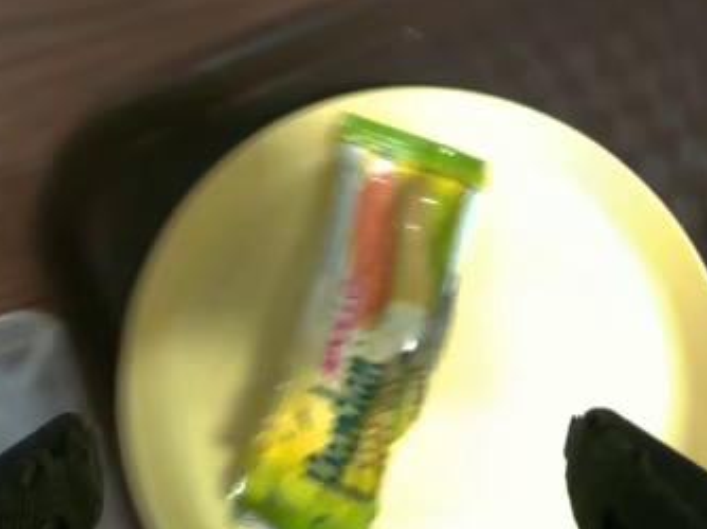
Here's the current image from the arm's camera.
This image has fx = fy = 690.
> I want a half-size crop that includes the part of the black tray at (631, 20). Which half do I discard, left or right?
left
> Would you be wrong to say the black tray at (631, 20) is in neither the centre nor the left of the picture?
no
